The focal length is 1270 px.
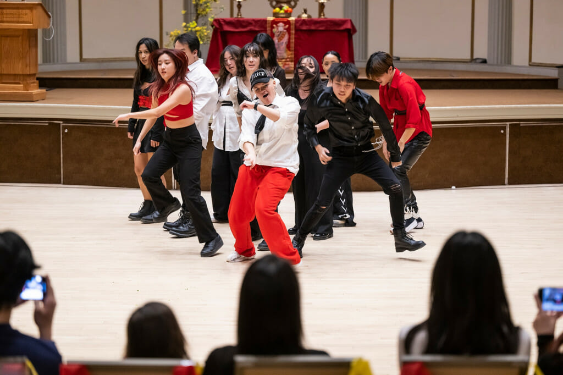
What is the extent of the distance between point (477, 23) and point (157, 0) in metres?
5.25

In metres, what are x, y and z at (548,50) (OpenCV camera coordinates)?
(4.02, -2.06, 19.04)

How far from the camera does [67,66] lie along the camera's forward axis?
19.9 m

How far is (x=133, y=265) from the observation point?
315 inches

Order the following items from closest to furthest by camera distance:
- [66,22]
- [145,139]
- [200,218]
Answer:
1. [200,218]
2. [145,139]
3. [66,22]

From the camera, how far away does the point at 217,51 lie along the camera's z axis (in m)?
16.8

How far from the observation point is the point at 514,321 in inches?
247

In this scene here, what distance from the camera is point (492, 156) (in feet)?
40.9

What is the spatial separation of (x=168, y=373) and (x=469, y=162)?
9.75 m

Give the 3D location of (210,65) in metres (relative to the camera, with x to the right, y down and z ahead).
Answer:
(-0.95, -1.63, 16.95)

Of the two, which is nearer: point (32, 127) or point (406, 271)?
point (406, 271)

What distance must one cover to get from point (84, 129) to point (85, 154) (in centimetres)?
27

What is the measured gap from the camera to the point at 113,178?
12.4m

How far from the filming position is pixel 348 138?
790 centimetres

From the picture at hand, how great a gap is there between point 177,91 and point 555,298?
16.0ft

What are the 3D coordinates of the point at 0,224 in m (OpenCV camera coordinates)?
(-2.17, 0.29, 9.78)

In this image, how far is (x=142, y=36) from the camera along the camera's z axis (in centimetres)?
2095

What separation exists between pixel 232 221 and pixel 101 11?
13260 mm

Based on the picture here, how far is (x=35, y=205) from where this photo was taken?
1098 centimetres

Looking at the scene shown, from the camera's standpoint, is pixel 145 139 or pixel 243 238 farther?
pixel 145 139

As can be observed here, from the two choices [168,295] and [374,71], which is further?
[374,71]

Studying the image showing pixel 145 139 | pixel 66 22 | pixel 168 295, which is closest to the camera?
pixel 168 295

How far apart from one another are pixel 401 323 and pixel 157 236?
346cm
